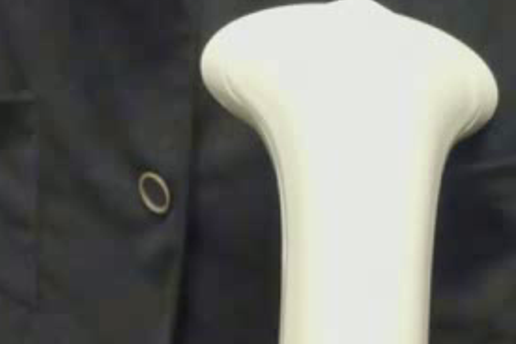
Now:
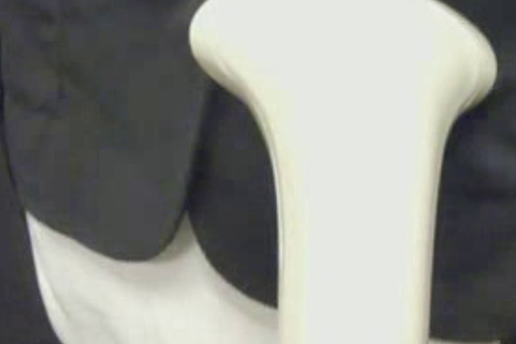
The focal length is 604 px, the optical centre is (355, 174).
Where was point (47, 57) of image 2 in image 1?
[26, 256]
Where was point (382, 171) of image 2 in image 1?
moved
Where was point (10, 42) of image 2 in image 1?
out of view
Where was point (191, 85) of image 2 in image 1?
[159, 306]
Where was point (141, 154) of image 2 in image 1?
out of view
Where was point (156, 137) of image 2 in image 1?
out of view
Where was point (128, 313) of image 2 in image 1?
out of view
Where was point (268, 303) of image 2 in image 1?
out of view
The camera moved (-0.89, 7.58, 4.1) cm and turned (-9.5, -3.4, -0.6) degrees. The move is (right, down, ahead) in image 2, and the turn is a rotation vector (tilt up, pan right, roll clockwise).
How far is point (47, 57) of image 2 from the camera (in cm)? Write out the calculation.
Match in image 1: (26, 256)
Lens distortion: too large to triangulate
Depth by eye ≈ 30.2 cm
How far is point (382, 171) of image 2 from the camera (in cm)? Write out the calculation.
Match in image 1: it moved, so can't triangulate
Depth by eye ≈ 13.7 cm
